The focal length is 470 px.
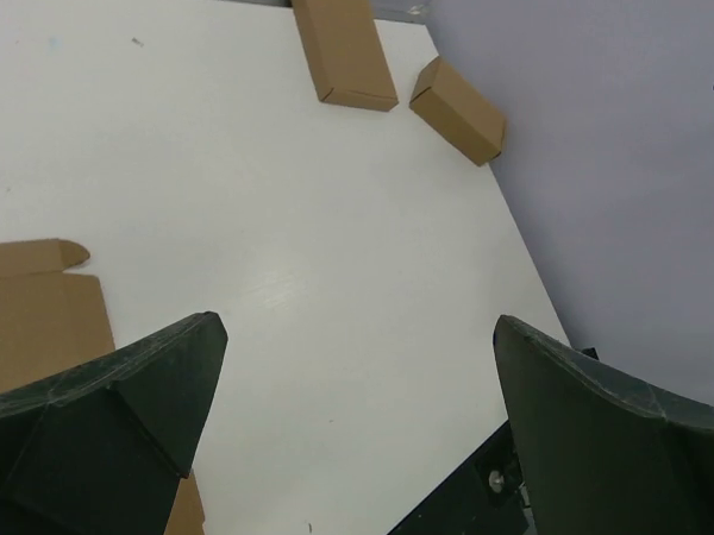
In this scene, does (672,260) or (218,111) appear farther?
(672,260)

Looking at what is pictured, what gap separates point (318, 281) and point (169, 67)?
30.6 cm

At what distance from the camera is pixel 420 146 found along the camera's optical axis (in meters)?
0.78

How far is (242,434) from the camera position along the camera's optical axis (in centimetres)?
46.8

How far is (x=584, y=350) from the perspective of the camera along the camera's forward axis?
0.88 metres

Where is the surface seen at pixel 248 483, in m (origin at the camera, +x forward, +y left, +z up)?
(0.458, 0.107, -0.212)

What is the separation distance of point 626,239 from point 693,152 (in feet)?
0.55

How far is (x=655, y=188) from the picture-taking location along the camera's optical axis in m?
0.73

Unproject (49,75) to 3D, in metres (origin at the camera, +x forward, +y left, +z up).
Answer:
(0.468, 0.305, 0.191)

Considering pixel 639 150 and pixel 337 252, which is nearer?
pixel 337 252

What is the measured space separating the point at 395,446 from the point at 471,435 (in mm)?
140

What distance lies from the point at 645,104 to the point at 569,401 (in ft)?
2.62

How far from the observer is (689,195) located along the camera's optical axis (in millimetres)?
700

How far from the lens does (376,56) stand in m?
0.73

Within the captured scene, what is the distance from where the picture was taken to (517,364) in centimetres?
12.5

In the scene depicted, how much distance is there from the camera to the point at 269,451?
0.48 meters

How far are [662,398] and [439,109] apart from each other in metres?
0.77

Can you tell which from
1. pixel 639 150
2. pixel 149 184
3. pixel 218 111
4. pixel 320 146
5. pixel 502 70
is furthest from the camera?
pixel 502 70

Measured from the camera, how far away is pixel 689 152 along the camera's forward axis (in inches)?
27.03

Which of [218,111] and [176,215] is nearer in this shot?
[176,215]

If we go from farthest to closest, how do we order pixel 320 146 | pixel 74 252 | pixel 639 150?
pixel 639 150 > pixel 320 146 > pixel 74 252

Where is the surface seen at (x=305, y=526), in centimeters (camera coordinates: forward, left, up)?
(47.7, 5.3, -26.7)

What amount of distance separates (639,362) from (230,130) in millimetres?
784
